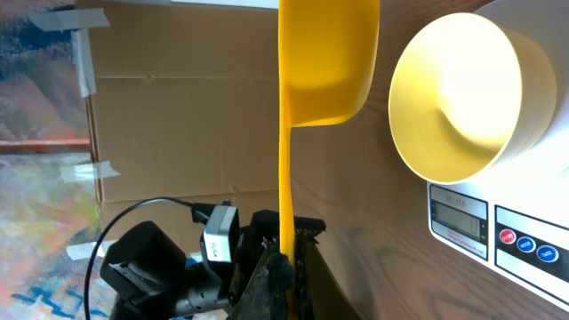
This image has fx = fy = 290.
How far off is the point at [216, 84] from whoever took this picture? roughly 0.921 m
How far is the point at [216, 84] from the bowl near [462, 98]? roughly 0.795 m
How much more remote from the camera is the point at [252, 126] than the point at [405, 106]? roughly 0.709 m
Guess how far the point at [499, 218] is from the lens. roughly 0.233 m
